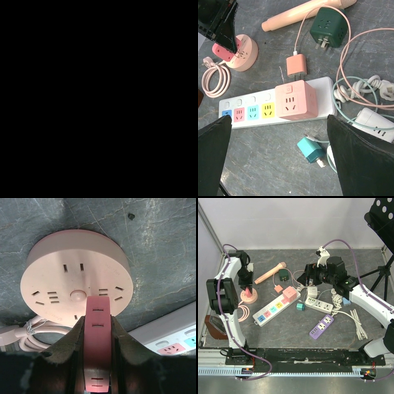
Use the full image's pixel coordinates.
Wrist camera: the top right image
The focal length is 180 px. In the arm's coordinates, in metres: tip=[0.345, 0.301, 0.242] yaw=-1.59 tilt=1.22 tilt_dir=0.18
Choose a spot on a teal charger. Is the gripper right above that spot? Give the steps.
Teal charger: at (310, 150)
Spot straight below the gripper: (335, 136)
Gap right in the image ≈ -0.037 m
Gap up in the image ≈ -0.027 m
Image right, in the arm's axes = (cos(yaw), sin(yaw)) = (cos(-1.59), sin(-1.59)) = (-0.019, -1.000)
Image up, in the arm's axes = (-sin(yaw), cos(yaw)) = (1.000, -0.019)
Move = gap right · image right + gap up · image up = -0.037 · (-0.019, -1.000) + (-0.027) · (1.000, -0.019) = (-0.026, 0.038) m
Goal = tip + move = (0.345, 0.301) + (-0.026, 0.038) = (0.319, 0.339) m
Distance to move = √((-0.026)² + 0.038²) = 0.046 m
Lined up (within 0.02 m)? 0.046 ≥ 0.02, so no
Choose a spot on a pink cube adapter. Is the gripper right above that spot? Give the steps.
Pink cube adapter: at (296, 99)
Spot straight below the gripper: (335, 136)
Gap right in the image ≈ -0.042 m
Gap up in the image ≈ 0.057 m
Image right, in the arm's axes = (cos(yaw), sin(yaw)) = (cos(-1.59), sin(-1.59)) = (-0.019, -1.000)
Image up, in the arm's axes = (-sin(yaw), cos(yaw)) = (1.000, -0.019)
Move = gap right · image right + gap up · image up = -0.042 · (-0.019, -1.000) + 0.057 · (1.000, -0.019) = (0.058, 0.041) m
Goal = tip + move = (0.345, 0.301) + (0.058, 0.041) = (0.403, 0.342) m
Distance to move = √(0.058² + 0.041²) = 0.071 m
Lined up (within 0.02 m)? 0.071 ≥ 0.02, so no
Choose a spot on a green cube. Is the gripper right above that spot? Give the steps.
Green cube: at (328, 28)
Spot straight below the gripper: (335, 136)
Gap right in the image ≈ 0.016 m (measured parallel to the ground, though from here the point appears left of the landing spot)
Gap up in the image ≈ 0.200 m
Image right, in the arm's axes = (cos(yaw), sin(yaw)) = (cos(-1.59), sin(-1.59)) = (-0.019, -1.000)
Image up, in the arm's axes = (-sin(yaw), cos(yaw)) = (1.000, -0.019)
Move = gap right · image right + gap up · image up = 0.016 · (-0.019, -1.000) + 0.200 · (1.000, -0.019) = (0.200, -0.020) m
Goal = tip + move = (0.345, 0.301) + (0.200, -0.020) = (0.545, 0.281) m
Distance to move = √(0.200² + (-0.020)²) = 0.201 m
Lined up (within 0.02 m)? 0.201 ≥ 0.02, so no
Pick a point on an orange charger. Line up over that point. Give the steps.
Orange charger: at (296, 65)
Spot straight below the gripper: (335, 136)
Gap right in the image ≈ -0.065 m
Gap up in the image ≈ 0.153 m
Image right, in the arm's axes = (cos(yaw), sin(yaw)) = (cos(-1.59), sin(-1.59)) = (-0.019, -1.000)
Image up, in the arm's axes = (-sin(yaw), cos(yaw)) = (1.000, -0.019)
Move = gap right · image right + gap up · image up = -0.065 · (-0.019, -1.000) + 0.153 · (1.000, -0.019) = (0.154, 0.062) m
Goal = tip + move = (0.345, 0.301) + (0.154, 0.062) = (0.499, 0.363) m
Distance to move = √(0.154² + 0.062²) = 0.166 m
Lined up already (within 0.02 m)? 0.166 ≥ 0.02, so no
